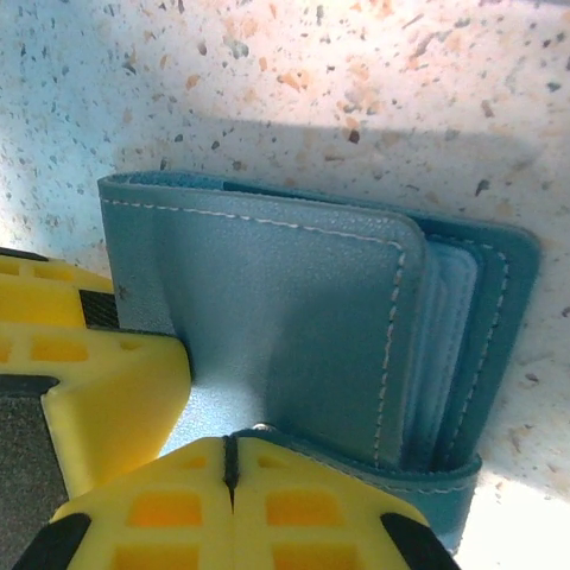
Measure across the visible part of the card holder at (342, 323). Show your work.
True size ~ 8.0 cm
Edges: (114, 281), (494, 391)
Size in the image = sqrt((494 - 114)**2 + (391 - 281)**2) = 396 px
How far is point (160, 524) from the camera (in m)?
0.069
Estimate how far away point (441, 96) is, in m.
0.070
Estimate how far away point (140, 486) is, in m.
0.070
